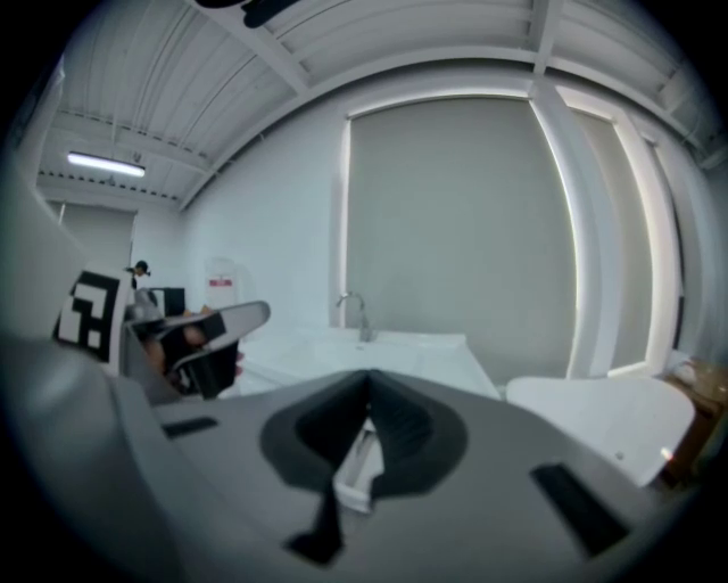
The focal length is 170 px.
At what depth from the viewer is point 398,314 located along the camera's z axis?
41.21 inches

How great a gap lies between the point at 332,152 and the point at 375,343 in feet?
4.220

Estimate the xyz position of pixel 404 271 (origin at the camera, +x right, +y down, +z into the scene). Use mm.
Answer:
(222, -97, 1028)

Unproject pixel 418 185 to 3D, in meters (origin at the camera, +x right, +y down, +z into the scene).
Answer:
(0.319, -0.653, 0.977)

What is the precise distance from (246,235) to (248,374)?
4.306ft

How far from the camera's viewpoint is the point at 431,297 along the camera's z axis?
970mm

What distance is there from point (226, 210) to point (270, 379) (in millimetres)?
2045

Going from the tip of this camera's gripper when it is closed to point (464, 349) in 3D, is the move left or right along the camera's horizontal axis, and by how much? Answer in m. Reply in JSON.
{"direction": "right", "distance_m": 0.435}

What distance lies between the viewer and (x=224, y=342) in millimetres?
115

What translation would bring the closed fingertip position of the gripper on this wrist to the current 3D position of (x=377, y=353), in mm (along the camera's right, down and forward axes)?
(47, 238, 618)

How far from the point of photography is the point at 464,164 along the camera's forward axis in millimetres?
857

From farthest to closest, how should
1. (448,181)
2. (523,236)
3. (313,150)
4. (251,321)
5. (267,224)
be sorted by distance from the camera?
(267,224) → (313,150) → (448,181) → (523,236) → (251,321)

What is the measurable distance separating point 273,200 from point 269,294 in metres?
0.767

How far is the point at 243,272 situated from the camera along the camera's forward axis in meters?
1.371

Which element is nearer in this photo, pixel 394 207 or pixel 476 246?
pixel 476 246

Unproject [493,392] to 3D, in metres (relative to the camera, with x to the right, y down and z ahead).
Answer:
(0.318, 0.266, 0.338)

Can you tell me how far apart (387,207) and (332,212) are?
0.355m

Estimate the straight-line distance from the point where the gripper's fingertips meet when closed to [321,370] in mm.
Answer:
508

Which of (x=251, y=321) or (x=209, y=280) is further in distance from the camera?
(x=209, y=280)

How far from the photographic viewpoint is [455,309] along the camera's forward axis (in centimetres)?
91.9

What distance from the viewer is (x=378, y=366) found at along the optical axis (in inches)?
23.20

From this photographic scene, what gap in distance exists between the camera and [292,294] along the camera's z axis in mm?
1128

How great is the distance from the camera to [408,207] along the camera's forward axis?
1.004 metres

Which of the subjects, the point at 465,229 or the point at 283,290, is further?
the point at 283,290

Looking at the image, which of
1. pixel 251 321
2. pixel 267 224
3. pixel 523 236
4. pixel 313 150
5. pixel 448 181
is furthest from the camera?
pixel 267 224

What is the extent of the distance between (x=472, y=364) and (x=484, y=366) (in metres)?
0.498

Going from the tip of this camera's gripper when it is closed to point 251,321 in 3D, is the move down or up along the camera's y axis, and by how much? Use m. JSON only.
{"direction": "up", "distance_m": 0.022}
